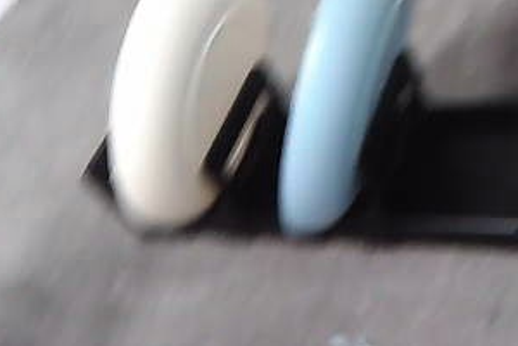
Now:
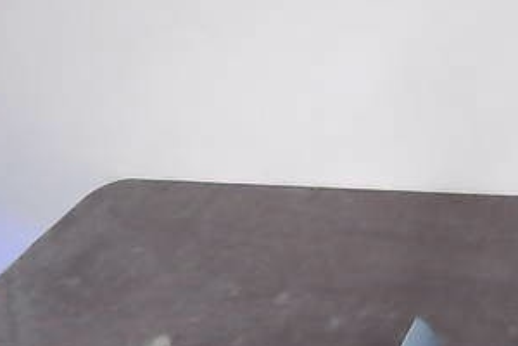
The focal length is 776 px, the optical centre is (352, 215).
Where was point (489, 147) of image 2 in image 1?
out of view
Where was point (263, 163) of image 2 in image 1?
out of view
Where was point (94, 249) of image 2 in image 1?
[60, 8]
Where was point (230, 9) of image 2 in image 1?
out of view
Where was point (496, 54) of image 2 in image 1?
out of view
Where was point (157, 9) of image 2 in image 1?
out of view
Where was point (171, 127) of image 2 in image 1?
out of view
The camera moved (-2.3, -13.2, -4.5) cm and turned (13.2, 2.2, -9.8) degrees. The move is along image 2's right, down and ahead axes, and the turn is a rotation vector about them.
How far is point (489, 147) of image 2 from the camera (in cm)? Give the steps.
Match in image 1: out of view, so can't triangulate
Depth ≈ 85.7 cm
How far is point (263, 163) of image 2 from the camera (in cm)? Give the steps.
Match in image 1: out of view, so can't triangulate
Depth ≈ 101.4 cm
